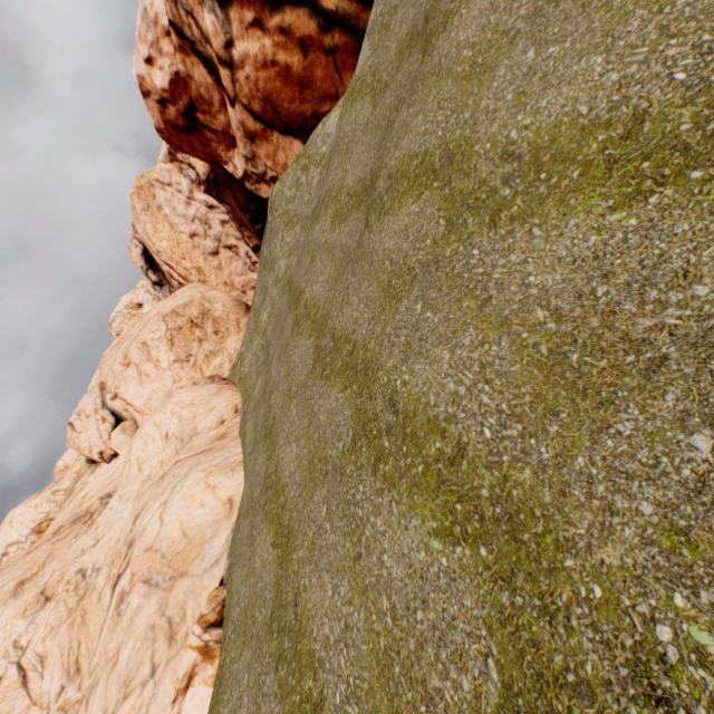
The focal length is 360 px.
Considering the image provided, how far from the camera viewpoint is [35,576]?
2178cm

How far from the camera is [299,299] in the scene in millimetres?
10750

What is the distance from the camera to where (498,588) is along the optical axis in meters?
2.65

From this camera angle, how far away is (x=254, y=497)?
866 cm

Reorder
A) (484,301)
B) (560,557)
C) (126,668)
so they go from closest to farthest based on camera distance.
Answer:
(560,557) < (484,301) < (126,668)

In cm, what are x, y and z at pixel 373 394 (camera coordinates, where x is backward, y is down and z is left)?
(-495, 52, -22)

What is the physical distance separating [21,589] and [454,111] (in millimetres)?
31488

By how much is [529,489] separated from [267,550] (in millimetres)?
5421

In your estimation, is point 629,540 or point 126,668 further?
point 126,668

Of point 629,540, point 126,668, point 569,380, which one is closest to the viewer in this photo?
point 629,540

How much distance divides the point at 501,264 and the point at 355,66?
18298mm

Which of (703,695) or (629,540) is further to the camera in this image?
(629,540)

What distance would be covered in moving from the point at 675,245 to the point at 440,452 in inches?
94.0

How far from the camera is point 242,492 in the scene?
11.1 meters

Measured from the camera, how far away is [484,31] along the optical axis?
4895 mm

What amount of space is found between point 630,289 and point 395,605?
11.0 feet

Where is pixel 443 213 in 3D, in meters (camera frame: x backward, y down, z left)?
(-4.67, -1.88, -1.13)

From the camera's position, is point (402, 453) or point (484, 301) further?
point (402, 453)

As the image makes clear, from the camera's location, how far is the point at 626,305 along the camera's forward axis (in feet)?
8.23

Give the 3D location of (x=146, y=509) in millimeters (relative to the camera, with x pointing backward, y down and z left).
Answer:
(-13023, 5555, 7672)

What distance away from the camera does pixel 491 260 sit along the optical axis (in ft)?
12.2

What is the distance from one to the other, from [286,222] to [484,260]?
755 inches

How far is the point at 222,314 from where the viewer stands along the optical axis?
30.1 metres
